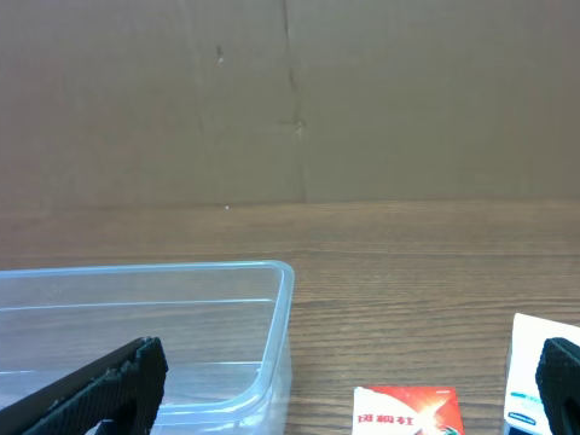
> Within the frame, could more equal-width items be lined up side by side to the right of the white box at pixel column 535, row 330 than to its left? Return JSON.
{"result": "no"}
> One statement says the white box at pixel column 535, row 330 is right of the image centre; another says it is left. Which should be rejected, the first or the second? Return JSON.
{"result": "the second"}
